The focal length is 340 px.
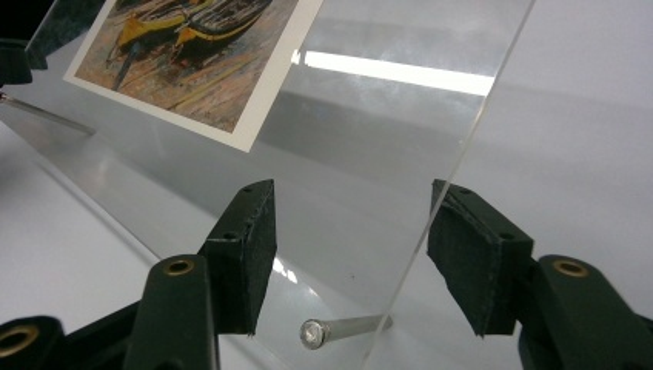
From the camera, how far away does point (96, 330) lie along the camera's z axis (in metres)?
0.06

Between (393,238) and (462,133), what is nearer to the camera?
(393,238)

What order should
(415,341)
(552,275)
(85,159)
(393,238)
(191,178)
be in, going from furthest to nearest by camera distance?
(85,159) → (191,178) → (393,238) → (415,341) → (552,275)

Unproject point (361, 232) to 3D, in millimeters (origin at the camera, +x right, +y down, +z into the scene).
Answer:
(19, 25, 179)

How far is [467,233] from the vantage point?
83mm

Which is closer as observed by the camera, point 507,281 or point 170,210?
point 507,281

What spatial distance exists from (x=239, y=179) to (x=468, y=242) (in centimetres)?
17.1

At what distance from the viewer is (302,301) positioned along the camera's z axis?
16.3 centimetres

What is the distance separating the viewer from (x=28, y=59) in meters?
0.26

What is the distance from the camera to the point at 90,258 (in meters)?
0.21

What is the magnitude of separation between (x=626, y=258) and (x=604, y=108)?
0.10 metres

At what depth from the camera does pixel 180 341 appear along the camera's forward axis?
49 mm

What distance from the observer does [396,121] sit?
8.76 inches

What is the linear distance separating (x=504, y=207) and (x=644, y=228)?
55mm

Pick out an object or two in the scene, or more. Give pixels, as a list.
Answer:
- like pin (339, 329)

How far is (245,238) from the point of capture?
7.4 cm

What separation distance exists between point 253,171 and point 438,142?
0.12 meters

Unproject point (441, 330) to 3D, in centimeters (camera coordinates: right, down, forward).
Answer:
(4.9, 6.2, 14.1)
